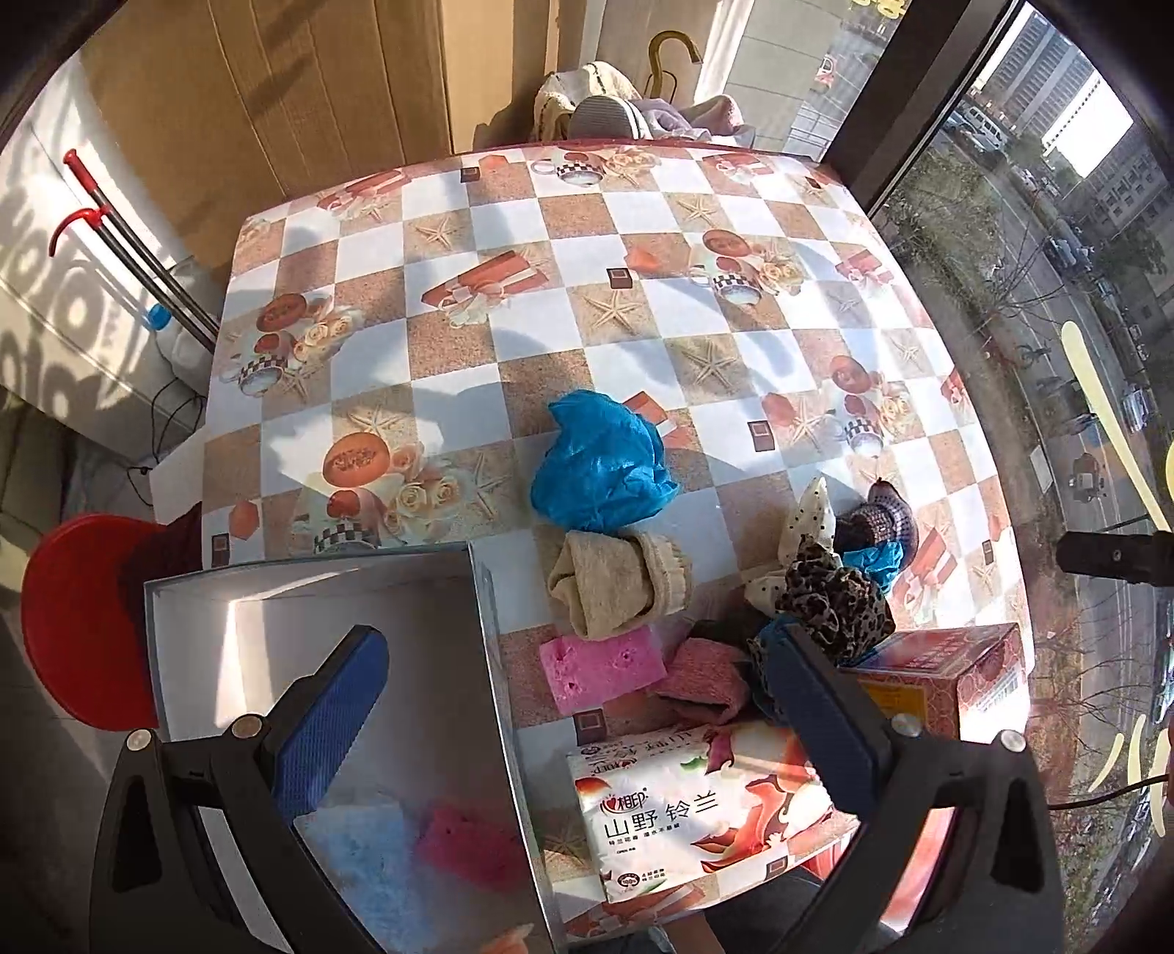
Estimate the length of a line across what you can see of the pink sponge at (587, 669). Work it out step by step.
Physical size ≈ 7.3 cm
Edge pixels: (546, 680), (663, 651)
Size in pixels = √((663 − 546)² + (680 − 651)²) = 121 px
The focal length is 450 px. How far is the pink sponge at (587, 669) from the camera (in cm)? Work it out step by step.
Depth = focal length × physical size / size in pixels = 450 × 7.3 / 121 = 27.1 cm
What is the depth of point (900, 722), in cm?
6.3
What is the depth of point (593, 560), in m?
0.255
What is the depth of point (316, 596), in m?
0.268
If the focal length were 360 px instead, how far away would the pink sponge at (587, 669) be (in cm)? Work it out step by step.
Depth = focal length × physical size / size in pixels = 360 × 7.3 / 121 = 21.7 cm
